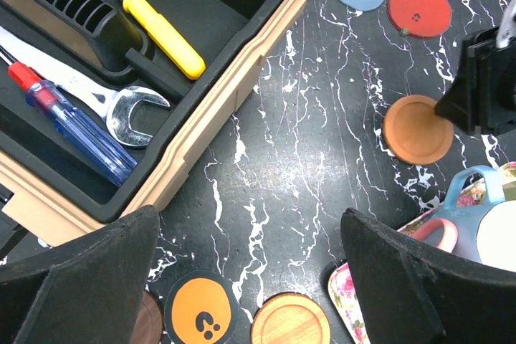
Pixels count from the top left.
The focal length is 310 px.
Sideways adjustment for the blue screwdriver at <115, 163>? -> 9.4 cm to the left
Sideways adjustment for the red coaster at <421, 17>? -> 22.6 cm to the right
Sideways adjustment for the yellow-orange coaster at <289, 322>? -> 4.3 cm to the right
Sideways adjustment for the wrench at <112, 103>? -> 10.3 cm to the left
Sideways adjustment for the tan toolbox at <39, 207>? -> 12.4 cm to the left
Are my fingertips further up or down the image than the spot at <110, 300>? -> up
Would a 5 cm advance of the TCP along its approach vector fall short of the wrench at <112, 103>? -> yep
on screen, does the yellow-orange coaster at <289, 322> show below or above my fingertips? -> below
